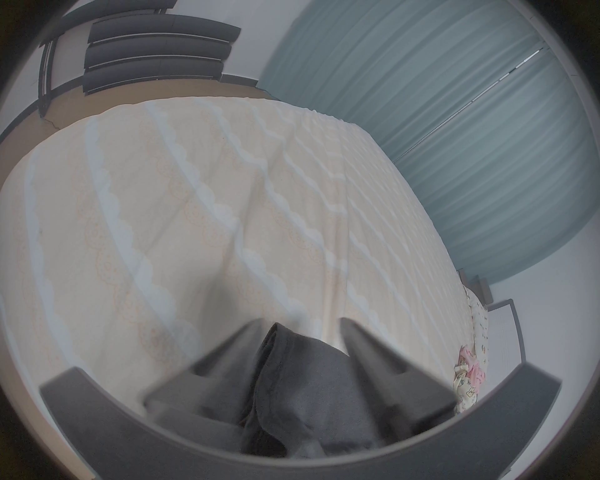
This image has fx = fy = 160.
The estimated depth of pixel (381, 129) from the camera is 107.8 cm.
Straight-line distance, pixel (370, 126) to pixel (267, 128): 133.6 cm.
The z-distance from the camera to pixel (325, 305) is 15.0 cm.
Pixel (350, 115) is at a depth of 114.3 cm.
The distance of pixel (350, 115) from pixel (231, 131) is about 143.7 cm.
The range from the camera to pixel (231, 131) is 18.1 cm.
